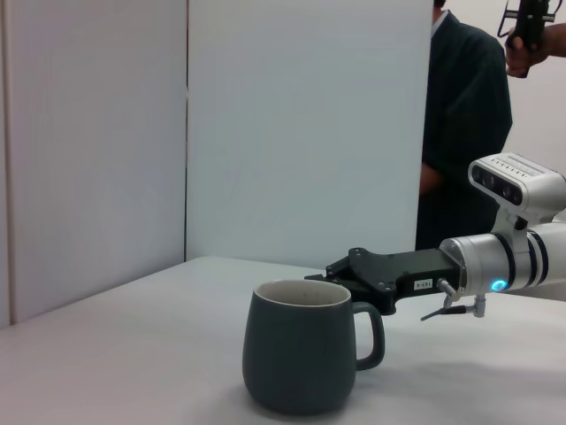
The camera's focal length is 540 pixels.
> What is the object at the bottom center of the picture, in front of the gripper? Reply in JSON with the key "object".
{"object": "mug"}
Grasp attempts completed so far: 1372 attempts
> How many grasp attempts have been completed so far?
1372 attempts
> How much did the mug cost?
Can't tell from the photo.
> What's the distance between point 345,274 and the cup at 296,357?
129 millimetres.
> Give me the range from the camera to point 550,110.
1977 millimetres.
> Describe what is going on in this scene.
A dark gray mug stands on a white table, with a black gripper on a white and silver robot arm reaching in from the right behind it. White panels stand at the back and left. A person in dark clothing is partly hidden behind the panel, and a hand holding a black device is visible at the top right.
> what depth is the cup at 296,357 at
412 millimetres.
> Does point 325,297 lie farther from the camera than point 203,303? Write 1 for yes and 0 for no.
0
